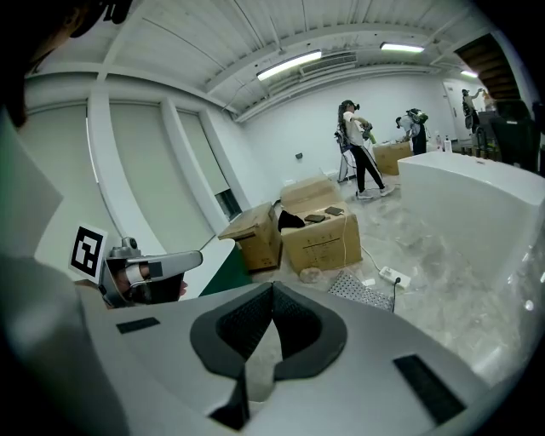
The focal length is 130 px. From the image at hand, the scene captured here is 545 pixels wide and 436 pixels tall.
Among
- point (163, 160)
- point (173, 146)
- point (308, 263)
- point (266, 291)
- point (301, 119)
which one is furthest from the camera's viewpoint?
point (301, 119)

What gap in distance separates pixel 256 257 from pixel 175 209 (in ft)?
3.516

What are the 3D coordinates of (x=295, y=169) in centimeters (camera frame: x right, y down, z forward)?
(60.2, -132.5, 331.7)

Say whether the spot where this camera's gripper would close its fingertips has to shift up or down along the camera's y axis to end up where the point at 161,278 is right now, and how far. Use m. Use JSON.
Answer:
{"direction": "down", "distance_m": 0.023}

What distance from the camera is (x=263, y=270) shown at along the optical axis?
1303 millimetres

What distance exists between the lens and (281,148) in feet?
10.395

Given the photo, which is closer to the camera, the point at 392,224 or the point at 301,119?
the point at 392,224

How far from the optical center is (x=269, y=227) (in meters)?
1.307

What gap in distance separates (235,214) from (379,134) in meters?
4.001

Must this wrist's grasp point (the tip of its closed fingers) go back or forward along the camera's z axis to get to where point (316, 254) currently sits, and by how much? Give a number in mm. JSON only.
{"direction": "forward", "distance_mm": 833}

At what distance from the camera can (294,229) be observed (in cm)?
93.1

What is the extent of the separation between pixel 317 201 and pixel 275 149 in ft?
8.859

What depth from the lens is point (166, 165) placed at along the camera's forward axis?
1233mm

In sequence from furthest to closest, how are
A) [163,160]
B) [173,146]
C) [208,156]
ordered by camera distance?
1. [208,156]
2. [173,146]
3. [163,160]

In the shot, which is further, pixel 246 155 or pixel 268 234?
pixel 246 155

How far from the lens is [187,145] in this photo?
1339 millimetres

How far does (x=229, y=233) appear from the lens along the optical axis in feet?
3.890

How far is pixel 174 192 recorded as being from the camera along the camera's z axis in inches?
50.76

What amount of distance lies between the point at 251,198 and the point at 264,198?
635 mm

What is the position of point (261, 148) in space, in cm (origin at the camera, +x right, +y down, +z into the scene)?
(-32.2, -192.8, 325.8)

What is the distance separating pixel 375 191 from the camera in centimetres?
188.9

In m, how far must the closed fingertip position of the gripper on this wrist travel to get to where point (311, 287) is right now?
1.004

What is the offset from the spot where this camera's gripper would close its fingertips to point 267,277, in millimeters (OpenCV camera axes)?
(-43, 534, 1121)

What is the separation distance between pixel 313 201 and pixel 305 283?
2.394 ft

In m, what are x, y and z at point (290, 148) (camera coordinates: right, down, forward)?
(0.475, -1.852, 3.120)

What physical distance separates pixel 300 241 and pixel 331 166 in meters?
2.951

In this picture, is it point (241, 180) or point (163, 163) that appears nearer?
point (163, 163)
